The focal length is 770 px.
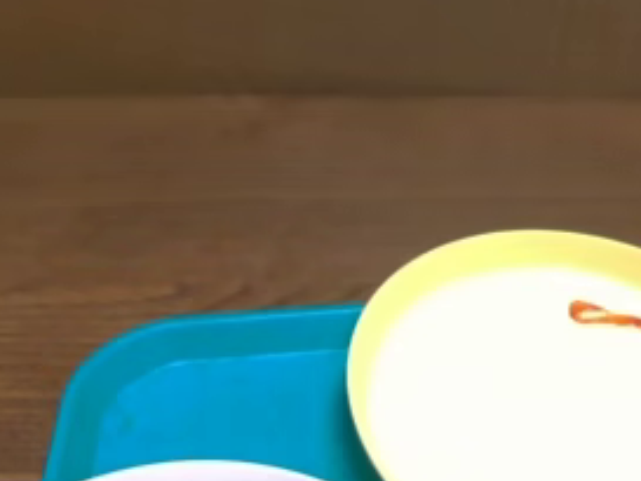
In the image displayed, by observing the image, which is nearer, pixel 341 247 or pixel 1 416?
pixel 1 416

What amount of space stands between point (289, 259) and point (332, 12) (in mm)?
240

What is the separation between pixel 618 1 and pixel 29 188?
0.45m

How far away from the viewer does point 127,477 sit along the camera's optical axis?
26.3 cm

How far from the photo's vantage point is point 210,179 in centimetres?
50.1

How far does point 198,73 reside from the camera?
1.993 ft

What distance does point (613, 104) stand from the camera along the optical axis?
1.930ft

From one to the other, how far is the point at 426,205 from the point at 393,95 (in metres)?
0.17

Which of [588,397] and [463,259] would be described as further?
[463,259]

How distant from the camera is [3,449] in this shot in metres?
0.32

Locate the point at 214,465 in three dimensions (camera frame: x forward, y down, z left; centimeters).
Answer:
(27.2, 7.8, 3.6)

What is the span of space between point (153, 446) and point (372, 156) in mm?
272

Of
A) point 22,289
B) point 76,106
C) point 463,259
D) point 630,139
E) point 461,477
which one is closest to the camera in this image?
point 461,477

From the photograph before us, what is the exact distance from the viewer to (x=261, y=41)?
590 millimetres

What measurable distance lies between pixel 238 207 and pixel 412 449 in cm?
21.2

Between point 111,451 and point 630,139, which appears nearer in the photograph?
point 111,451

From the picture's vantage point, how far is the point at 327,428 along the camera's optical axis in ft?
1.05

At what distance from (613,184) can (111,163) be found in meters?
0.34

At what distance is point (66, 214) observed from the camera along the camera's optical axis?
468 mm

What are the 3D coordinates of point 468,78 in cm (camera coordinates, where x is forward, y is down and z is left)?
(60.4, -13.1, -11.9)

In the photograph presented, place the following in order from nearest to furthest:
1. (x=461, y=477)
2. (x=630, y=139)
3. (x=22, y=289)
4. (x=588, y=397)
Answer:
(x=461, y=477) < (x=588, y=397) < (x=22, y=289) < (x=630, y=139)

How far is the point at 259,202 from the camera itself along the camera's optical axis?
0.47 m

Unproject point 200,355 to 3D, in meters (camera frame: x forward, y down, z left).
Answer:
(0.354, 0.052, 0.054)
